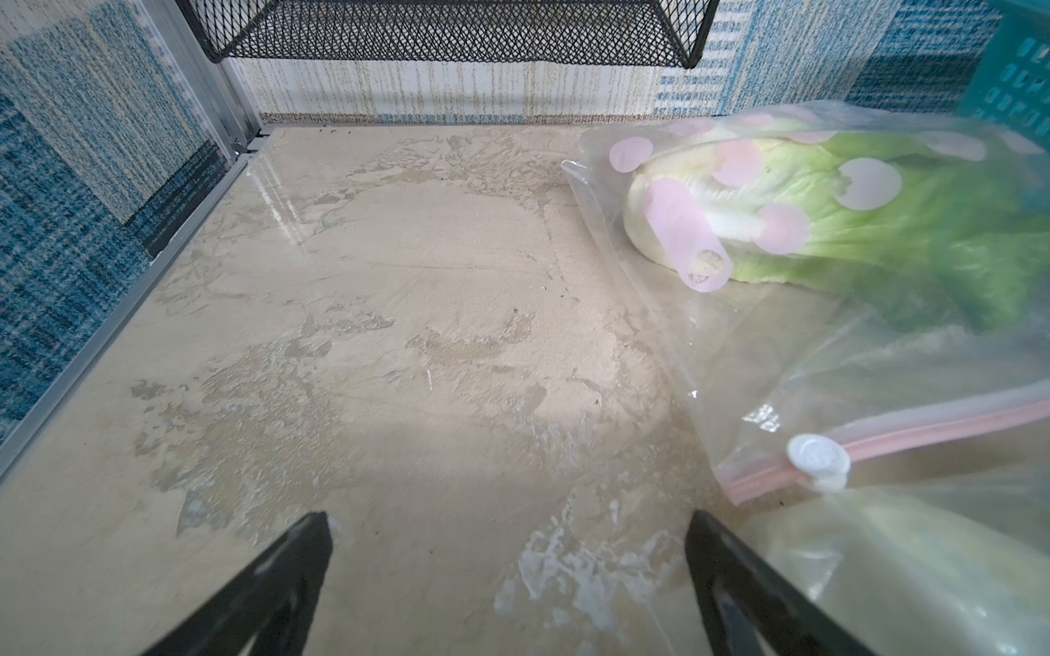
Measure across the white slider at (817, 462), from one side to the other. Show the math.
True size ≈ 1.6 cm
Opposite edges: (804, 473), (840, 445)
Apparent size = √((840 - 804)² + (473 - 445)²) = 46 px
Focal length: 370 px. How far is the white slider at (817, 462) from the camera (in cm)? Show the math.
Distance from the camera = focal length × true size / apparent size = 370 × 1.6 / 46 = 12.9 cm
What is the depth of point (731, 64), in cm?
35.1
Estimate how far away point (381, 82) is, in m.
0.34
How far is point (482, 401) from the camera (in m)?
0.18
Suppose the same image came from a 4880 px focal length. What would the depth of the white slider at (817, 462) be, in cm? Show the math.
Distance from the camera = focal length × true size / apparent size = 4880 × 1.6 / 46 = 169.7 cm
